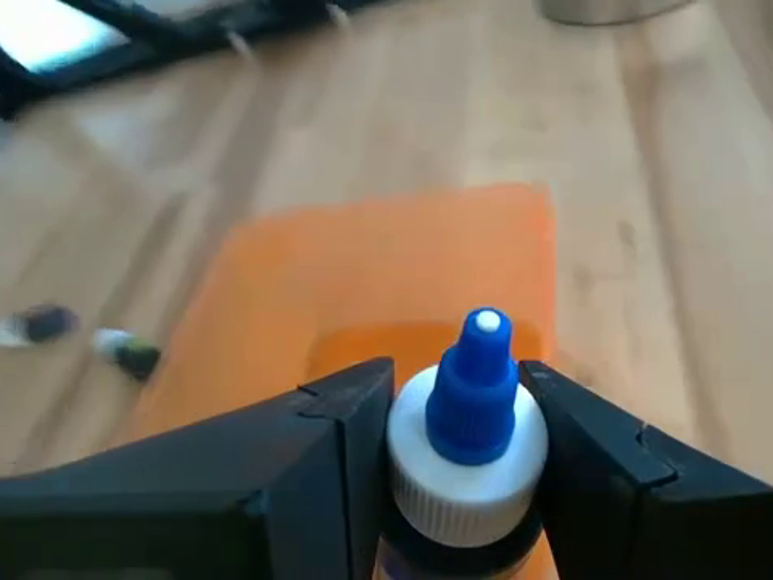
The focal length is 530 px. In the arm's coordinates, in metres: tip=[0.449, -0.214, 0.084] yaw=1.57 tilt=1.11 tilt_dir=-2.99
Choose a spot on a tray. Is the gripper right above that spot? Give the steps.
Tray: pixel (356, 290)
Spot straight below the gripper: (520, 520)
Gap right in the picture ≈ -0.065 m
Gap up in the picture ≈ 0.116 m
Picture right, in the arm's axes = (cos(yaw), sin(yaw)) = (cos(1.57), sin(1.57)) = (0.001, 1.000)
Picture up, in the arm's axes = (-sin(yaw), cos(yaw)) = (-1.000, 0.001)
Move = gap right × picture right + gap up × picture up = -0.065 × (0.001, 1.000) + 0.116 × (-1.000, 0.001) = (-0.116, -0.065) m
Target = tip + move = (0.449, -0.214) + (-0.116, -0.065) = (0.333, -0.279) m
Length of the move = √((-0.116)² + (-0.065)²) = 0.133 m
Lined up (within 0.02 m)? 0.133 ≥ 0.02, so no
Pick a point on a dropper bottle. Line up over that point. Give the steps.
Dropper bottle: pixel (475, 430)
Spot straight below the gripper: (520, 520)
Gap right in the picture ≈ 0.005 m, ignoring height (the point only appears left of the landing spot because of the viewpoint)
Gap up in the picture ≈ -0.023 m, ignoring height (the point only appears above the landing spot because of the viewpoint)
Picture right, in the arm's axes = (cos(yaw), sin(yaw)) = (cos(1.57), sin(1.57)) = (0.001, 1.000)
Picture up, in the arm's axes = (-sin(yaw), cos(yaw)) = (-1.000, 0.001)
Move = gap right × picture right + gap up × picture up = 0.005 × (0.001, 1.000) + (-0.023) × (-1.000, 0.001) = (0.023, 0.005) m
Target = tip + move = (0.449, -0.214) + (0.023, 0.005) = (0.472, -0.209) m
Length of the move = √(0.023² + 0.005²) = 0.024 m
Lined up to begin with (within 0.02 m)? 0.024 ≥ 0.02, so no
